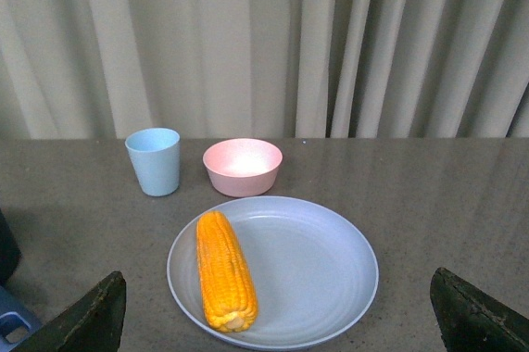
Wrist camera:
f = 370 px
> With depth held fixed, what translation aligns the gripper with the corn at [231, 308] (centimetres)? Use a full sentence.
To aim the arm at the corn, jog it 2.2 cm to the left and 18.1 cm down.
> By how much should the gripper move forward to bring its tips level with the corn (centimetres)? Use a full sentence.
The axial distance from the jaws to the corn is 15.9 cm.
